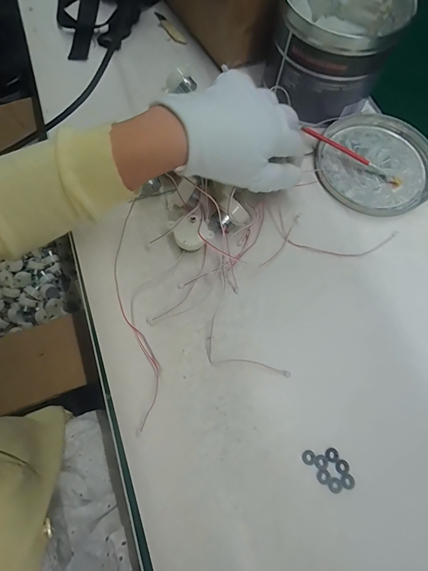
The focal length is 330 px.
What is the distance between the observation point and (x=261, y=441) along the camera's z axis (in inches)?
10.78

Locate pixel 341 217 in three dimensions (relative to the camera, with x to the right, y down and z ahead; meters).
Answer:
(0.133, -0.071, 0.352)

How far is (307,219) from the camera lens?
1.133 ft

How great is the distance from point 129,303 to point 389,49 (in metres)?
0.349

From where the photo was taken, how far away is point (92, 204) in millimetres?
264

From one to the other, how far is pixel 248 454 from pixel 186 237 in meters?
0.193

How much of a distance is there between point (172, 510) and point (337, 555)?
12.7cm

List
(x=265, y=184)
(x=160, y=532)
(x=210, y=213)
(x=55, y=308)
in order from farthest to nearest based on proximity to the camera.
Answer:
(x=55, y=308) > (x=210, y=213) > (x=265, y=184) > (x=160, y=532)

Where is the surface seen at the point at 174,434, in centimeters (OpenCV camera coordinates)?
(-3.3, 12.1, 26.5)

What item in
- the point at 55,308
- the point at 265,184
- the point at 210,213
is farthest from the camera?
the point at 55,308

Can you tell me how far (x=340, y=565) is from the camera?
0.248 meters

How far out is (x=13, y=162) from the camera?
0.242 m

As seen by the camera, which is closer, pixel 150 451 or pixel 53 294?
pixel 150 451

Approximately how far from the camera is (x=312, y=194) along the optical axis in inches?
13.96

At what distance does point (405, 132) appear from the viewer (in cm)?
40.0

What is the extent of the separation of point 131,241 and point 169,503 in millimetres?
228

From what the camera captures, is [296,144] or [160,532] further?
[296,144]

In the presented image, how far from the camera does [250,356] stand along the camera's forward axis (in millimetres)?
296

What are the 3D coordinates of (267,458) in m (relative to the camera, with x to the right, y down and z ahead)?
(0.043, 0.140, 0.269)

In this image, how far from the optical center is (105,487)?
1.145ft

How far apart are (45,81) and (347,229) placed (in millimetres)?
418

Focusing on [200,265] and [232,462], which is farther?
[200,265]

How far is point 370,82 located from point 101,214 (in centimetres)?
32.0
